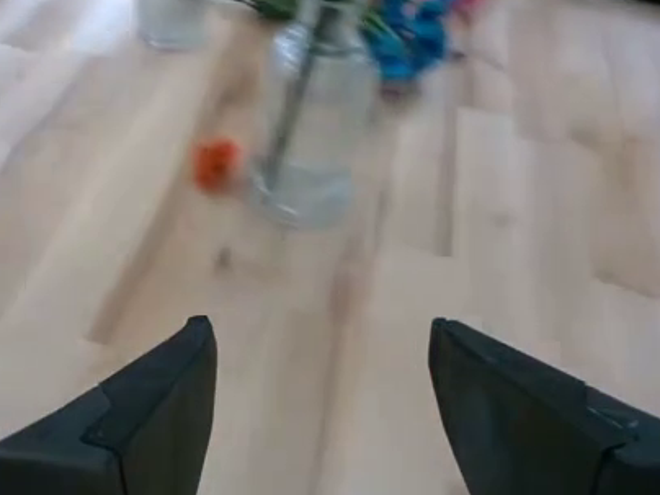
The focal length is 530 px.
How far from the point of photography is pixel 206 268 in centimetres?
28.4

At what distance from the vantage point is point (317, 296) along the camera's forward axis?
0.286 metres

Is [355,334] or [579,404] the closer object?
[579,404]

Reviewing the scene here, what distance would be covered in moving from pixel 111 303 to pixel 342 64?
0.533 feet

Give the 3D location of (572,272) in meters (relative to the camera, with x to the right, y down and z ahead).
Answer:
(0.144, 0.015, 0.333)

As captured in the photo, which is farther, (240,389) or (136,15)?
(136,15)

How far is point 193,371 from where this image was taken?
0.082 meters

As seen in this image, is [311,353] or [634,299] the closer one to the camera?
[311,353]

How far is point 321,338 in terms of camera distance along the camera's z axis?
0.271m

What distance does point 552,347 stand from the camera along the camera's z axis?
29.6 cm

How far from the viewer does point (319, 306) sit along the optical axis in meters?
0.283

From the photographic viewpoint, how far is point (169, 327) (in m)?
0.258

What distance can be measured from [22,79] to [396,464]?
1.129 ft

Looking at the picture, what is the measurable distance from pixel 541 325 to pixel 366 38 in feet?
0.818

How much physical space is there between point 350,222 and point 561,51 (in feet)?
1.018

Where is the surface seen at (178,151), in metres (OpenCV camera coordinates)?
(-0.098, -0.062, 0.335)

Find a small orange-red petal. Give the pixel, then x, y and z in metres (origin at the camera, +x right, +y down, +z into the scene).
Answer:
(219, 162), at (-0.069, -0.052, 0.322)

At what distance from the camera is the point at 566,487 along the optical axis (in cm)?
6.7
